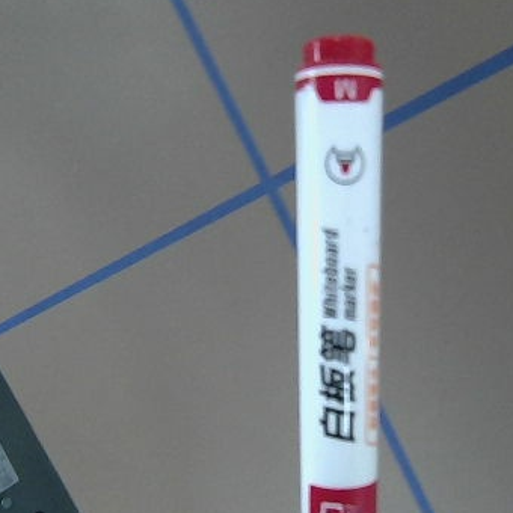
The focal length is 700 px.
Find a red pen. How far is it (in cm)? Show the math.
Position in the image: (338, 356)
Opposite edges: (299, 368), (377, 368)
Apparent size = 377 - 299 = 78 px
True size ~ 1.4 cm
Depth = focal length * true size / apparent size = 700 * 1.4 / 78 = 12.6 cm
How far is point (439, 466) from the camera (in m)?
0.542
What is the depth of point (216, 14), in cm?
49.1
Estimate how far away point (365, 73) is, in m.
0.116
